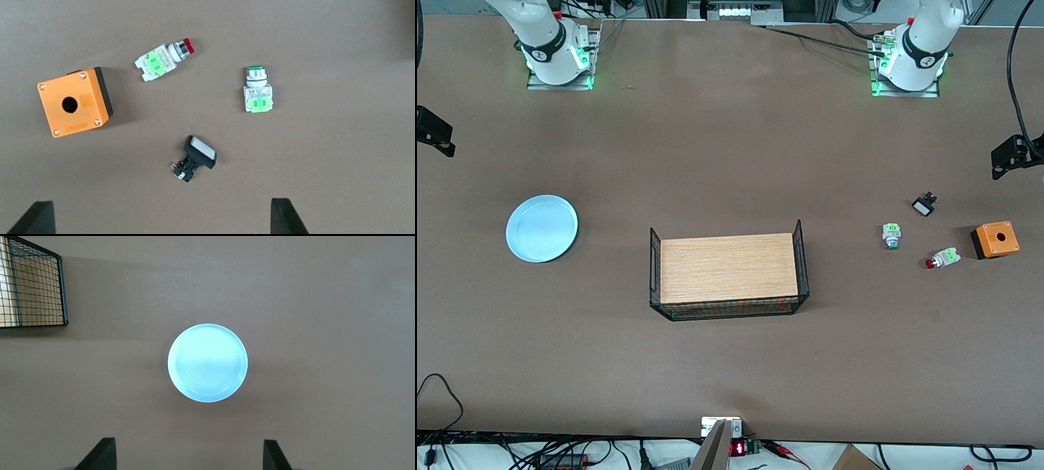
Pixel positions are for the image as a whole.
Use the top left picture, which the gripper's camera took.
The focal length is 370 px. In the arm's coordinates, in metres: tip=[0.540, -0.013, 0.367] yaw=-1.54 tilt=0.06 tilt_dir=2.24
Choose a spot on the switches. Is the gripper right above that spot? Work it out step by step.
Switches: pixel (199, 151)
Going straight down, the gripper lands at: (193, 80)
Error right in the picture ~ 0.009 m
Error up in the picture ~ -0.098 m
Picture right, in the arm's axes = (cos(yaw), sin(yaw)) = (cos(-1.54), sin(-1.54)) = (0.031, -1.000)
Picture up, in the arm's axes = (-sin(yaw), cos(yaw)) = (1.000, 0.031)
Move = error right * picture right + error up * picture up = 0.009 * (0.031, -1.000) + (-0.098) * (1.000, 0.031) = (-0.098, -0.012) m
Target = tip + move = (0.540, -0.013) + (-0.098, -0.012) = (0.442, -0.025) m
Distance to move = sqrt((-0.098)**2 + (-0.012)**2) = 0.099 m
Lined up (within 0.02 m)? 0.099 >= 0.02, so no
